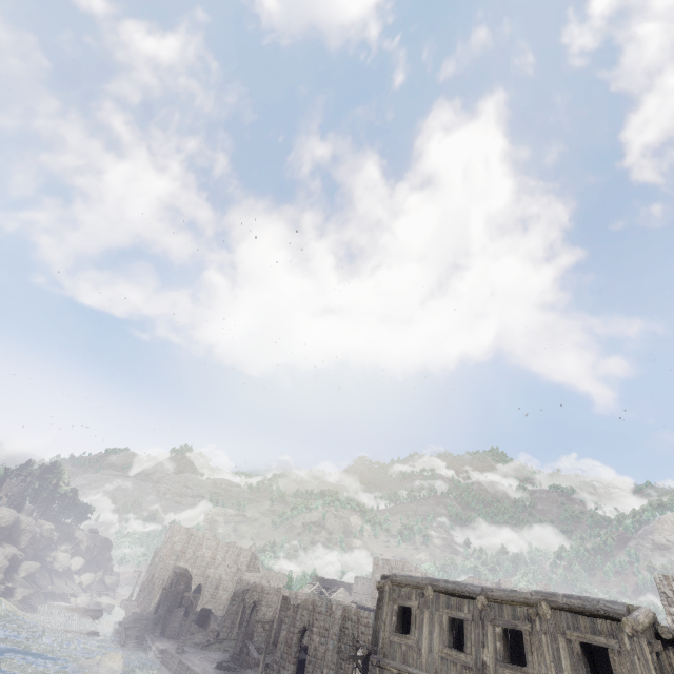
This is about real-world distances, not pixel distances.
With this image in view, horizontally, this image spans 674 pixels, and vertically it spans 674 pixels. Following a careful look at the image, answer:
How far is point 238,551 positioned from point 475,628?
78187mm

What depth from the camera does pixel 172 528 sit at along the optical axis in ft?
217

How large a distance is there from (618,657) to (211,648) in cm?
4702

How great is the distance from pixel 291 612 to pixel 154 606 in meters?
34.4

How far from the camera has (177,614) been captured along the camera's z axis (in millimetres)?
42844

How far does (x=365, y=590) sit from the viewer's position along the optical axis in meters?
73.3

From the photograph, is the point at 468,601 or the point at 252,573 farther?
the point at 252,573

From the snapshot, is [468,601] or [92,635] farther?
[92,635]

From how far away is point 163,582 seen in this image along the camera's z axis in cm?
5388

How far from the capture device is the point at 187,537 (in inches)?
2500

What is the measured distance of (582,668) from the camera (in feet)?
32.1

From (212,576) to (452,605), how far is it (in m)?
66.7

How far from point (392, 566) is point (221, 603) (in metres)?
36.0

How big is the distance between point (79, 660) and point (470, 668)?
37.8 metres

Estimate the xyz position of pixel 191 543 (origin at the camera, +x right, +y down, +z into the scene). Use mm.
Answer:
(-27429, 38916, 63375)

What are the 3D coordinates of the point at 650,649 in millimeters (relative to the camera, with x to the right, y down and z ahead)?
(8847, 8817, 9516)

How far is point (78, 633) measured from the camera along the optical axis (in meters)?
43.8

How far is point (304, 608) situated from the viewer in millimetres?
31359

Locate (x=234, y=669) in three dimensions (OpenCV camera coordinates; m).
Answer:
(-10.05, 32.51, 32.97)

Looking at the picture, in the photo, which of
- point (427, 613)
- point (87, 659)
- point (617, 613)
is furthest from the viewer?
point (87, 659)

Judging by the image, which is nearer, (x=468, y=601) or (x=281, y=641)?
(x=468, y=601)

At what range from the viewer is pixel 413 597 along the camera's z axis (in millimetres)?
14258

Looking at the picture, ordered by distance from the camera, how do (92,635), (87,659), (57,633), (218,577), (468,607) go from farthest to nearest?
(218,577)
(92,635)
(57,633)
(87,659)
(468,607)
